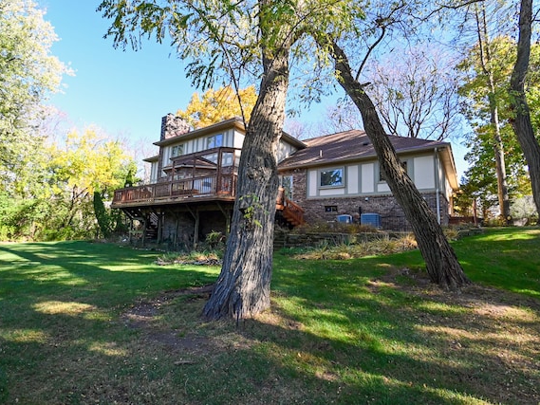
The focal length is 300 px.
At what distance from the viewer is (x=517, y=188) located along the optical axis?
19.2 metres

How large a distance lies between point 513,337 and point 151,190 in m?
14.2

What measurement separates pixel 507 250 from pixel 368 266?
10.9ft

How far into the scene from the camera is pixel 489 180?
63.2ft

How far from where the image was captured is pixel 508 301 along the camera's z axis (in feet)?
14.2

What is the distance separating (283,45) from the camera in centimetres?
402

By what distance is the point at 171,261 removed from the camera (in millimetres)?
8865

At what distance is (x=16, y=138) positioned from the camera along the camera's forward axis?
37.3ft

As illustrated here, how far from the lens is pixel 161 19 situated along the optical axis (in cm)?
348

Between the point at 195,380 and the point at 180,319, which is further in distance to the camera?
the point at 180,319

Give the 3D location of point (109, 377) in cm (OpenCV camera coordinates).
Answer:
(-133, 145, 251)

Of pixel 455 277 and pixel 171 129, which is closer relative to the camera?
pixel 455 277

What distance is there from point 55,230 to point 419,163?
22717mm

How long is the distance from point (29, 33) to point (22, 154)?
5.04 metres

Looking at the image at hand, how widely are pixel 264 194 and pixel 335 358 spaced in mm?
2011

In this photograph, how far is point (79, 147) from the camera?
21968mm

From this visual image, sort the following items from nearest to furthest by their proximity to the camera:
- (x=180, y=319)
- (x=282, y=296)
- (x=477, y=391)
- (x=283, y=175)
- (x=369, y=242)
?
(x=477, y=391)
(x=180, y=319)
(x=282, y=296)
(x=369, y=242)
(x=283, y=175)

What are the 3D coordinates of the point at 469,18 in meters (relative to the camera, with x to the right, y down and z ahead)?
(4.99, -4.61, 7.42)

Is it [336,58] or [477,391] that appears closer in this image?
[477,391]

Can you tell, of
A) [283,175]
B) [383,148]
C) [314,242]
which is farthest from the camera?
[283,175]

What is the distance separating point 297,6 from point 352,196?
11.0m

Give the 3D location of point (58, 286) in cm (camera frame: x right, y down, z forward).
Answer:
(-372, 149, 534)

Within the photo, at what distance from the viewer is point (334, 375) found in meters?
2.62
